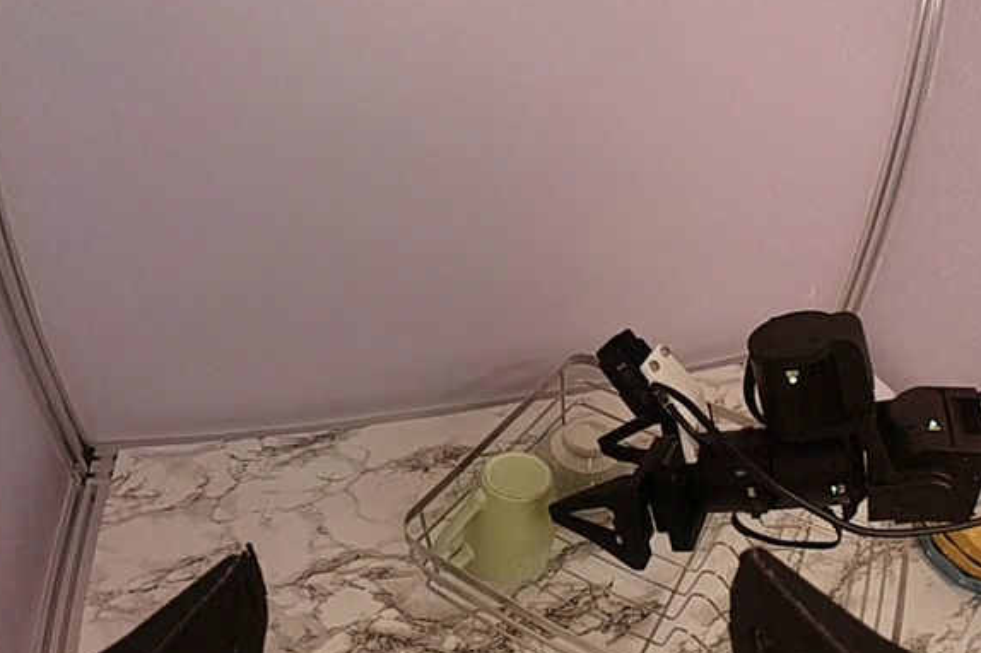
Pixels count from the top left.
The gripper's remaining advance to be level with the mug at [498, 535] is 25.5 centimetres.
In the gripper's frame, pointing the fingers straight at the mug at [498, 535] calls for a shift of 0.4 centimetres right and 27.6 centimetres down.
